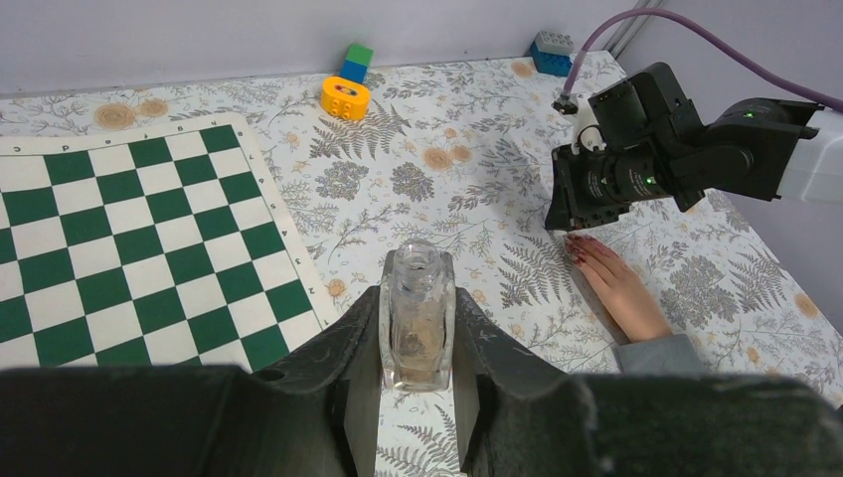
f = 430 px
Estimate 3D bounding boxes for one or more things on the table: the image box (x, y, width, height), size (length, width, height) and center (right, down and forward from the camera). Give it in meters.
1. yellow toy block: [321, 77, 50, 43]; [0.060, 0.039, 0.033]; [-0.102, -0.183, 0.573] m

